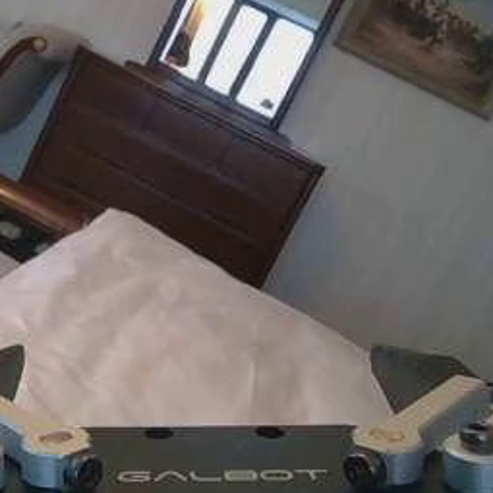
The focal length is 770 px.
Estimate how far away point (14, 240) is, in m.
3.083
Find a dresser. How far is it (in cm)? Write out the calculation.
Pixel: (130, 142)
Endpoints: (53, 110), (295, 218)
Span in pixels = sqrt((295 - 53)^2 + (218 - 110)^2) = 265 px
Physical span: about 112.4 cm
Distance from the camera = focal length * physical span / span in pixels = 770 * 112.4 / 265 = 326.6 cm
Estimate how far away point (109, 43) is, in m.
3.669
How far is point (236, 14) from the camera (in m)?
3.557
